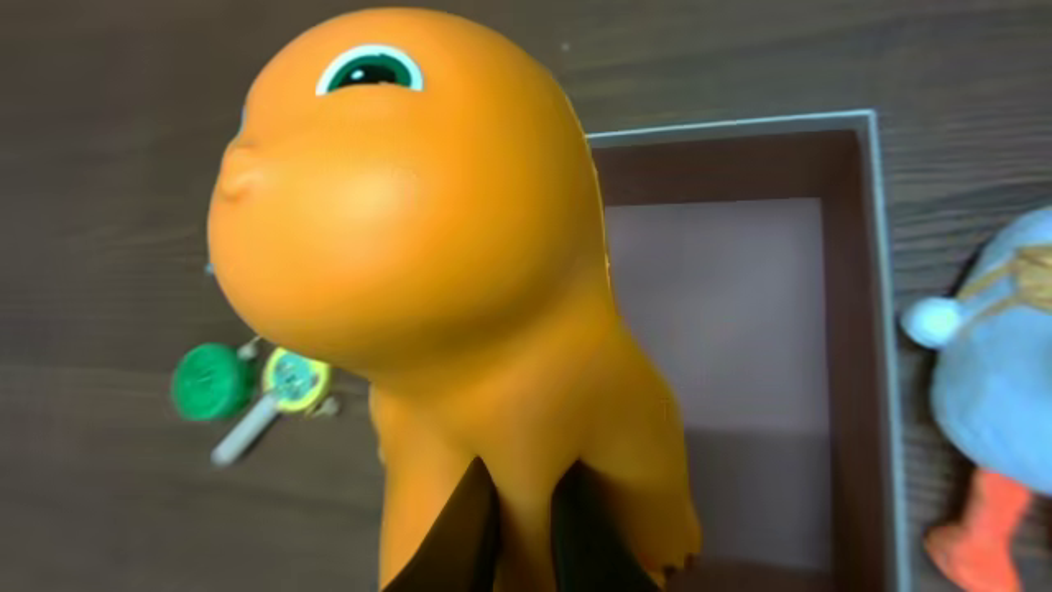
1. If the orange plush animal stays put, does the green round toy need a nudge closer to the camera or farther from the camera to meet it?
Closer
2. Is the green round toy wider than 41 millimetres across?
Yes
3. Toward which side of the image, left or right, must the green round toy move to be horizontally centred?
Right
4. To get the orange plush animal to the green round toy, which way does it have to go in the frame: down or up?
Down
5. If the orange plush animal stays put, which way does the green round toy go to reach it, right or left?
Right
